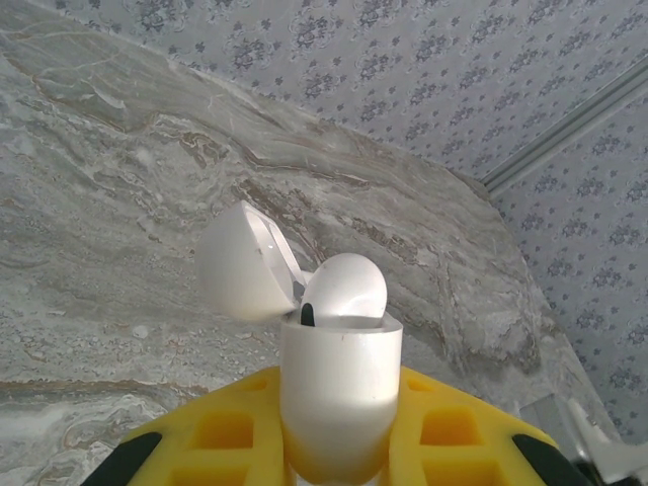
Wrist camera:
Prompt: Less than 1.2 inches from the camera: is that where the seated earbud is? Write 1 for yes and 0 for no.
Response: 0

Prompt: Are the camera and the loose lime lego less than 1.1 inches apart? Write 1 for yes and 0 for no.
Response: I can't spot any loose lime lego.

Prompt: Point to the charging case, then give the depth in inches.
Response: [339, 386], 2.6 inches

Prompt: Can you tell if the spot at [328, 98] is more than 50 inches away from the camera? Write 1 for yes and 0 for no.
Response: 0

